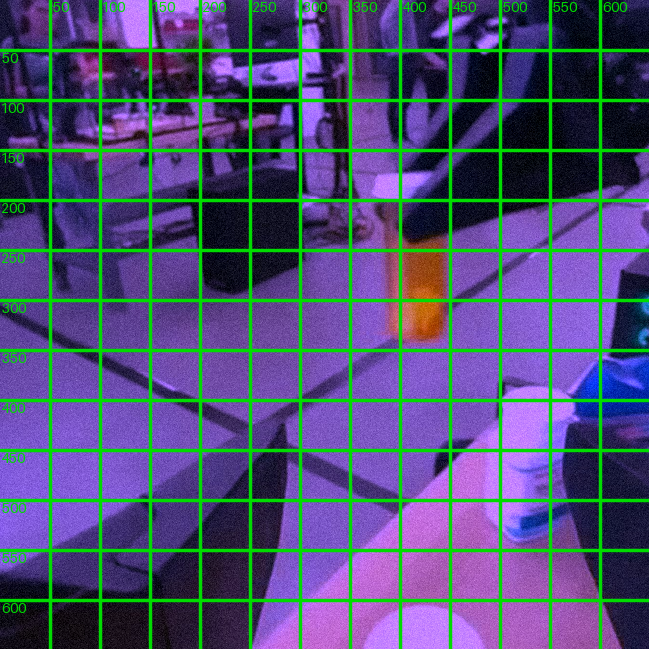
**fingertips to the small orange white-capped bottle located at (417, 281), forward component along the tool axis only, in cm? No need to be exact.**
around 13 cm

